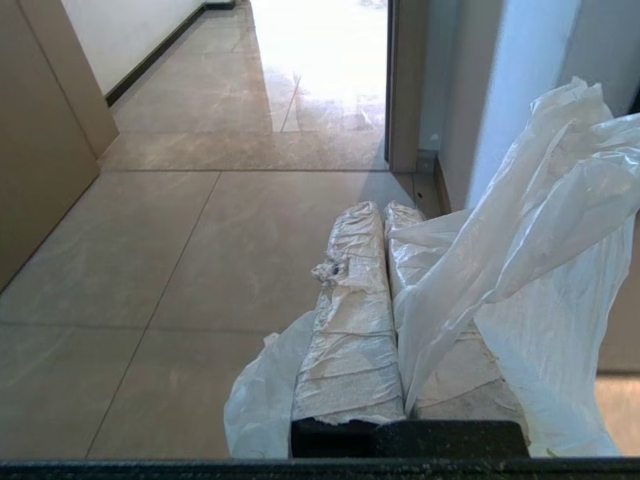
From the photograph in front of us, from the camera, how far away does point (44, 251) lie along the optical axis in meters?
1.179

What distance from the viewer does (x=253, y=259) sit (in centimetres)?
110.0

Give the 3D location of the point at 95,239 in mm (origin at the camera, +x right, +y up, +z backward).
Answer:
(-610, 1, -1203)

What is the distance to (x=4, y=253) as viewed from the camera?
1081 mm

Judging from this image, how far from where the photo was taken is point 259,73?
199.3 centimetres

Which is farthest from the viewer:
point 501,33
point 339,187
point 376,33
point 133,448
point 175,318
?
point 376,33

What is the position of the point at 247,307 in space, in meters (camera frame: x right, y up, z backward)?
(-0.163, -0.153, -0.987)

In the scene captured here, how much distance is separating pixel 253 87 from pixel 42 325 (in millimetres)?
1276

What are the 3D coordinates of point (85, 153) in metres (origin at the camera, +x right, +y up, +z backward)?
(-0.728, 0.269, -1.374)

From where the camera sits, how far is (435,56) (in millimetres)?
1102

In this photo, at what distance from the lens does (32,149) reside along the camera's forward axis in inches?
45.93

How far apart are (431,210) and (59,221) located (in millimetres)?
1058

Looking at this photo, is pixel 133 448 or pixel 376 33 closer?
pixel 133 448

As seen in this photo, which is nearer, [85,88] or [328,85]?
[85,88]

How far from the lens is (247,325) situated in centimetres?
95.2

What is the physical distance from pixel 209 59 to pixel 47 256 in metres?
1.381

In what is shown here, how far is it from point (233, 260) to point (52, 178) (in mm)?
585

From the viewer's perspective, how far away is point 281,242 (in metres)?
1.140

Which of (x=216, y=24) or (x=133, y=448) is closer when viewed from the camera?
(x=133, y=448)

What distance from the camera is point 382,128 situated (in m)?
1.547

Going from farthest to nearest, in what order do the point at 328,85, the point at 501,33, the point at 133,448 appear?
the point at 328,85, the point at 133,448, the point at 501,33

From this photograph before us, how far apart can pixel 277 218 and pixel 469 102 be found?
0.587 metres

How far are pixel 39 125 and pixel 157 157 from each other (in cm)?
37.0
